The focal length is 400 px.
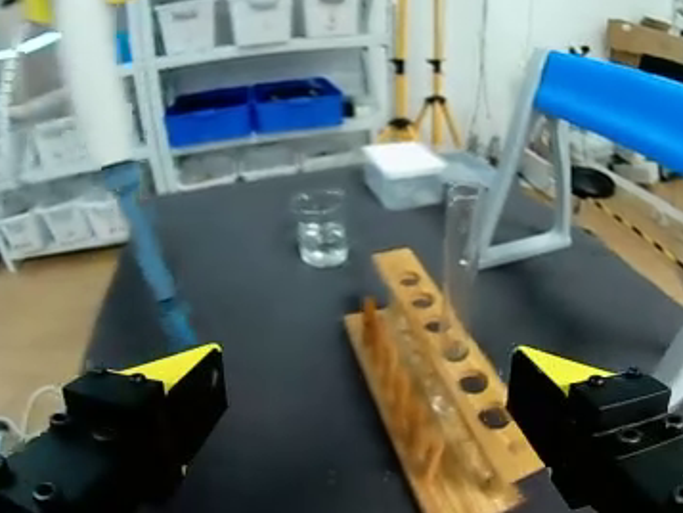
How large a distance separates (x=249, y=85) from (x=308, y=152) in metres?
0.538

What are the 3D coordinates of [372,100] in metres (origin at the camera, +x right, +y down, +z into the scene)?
(0.175, -0.919, 2.258)

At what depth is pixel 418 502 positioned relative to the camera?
254 mm

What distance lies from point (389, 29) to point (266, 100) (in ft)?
2.432

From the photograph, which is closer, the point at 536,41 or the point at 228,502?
the point at 228,502

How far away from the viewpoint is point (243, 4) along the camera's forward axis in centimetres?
141.6

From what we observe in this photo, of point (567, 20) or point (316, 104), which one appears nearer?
point (316, 104)

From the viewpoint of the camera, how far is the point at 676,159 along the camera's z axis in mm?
221

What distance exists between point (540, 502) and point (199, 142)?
183.7cm

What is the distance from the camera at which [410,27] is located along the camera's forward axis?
2142 millimetres

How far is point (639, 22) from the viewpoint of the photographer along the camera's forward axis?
2.401 meters

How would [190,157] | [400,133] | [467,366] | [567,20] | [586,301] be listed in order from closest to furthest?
[467,366] → [586,301] → [400,133] → [190,157] → [567,20]

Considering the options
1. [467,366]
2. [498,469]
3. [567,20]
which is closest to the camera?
[498,469]

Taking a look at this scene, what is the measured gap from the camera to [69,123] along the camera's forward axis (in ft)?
5.161

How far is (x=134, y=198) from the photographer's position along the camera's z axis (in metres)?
0.163

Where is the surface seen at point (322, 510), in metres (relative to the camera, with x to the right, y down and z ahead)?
(-0.017, 0.188, 0.255)

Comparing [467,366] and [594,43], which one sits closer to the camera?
[467,366]

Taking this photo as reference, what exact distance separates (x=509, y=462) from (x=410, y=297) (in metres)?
0.159

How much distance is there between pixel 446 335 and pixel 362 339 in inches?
5.05

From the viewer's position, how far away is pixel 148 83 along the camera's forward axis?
156.1 cm

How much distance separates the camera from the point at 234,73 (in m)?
2.133

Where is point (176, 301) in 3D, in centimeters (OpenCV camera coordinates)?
(-8.8, 2.6, 20.5)

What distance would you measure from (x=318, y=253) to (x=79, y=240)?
193.9 cm
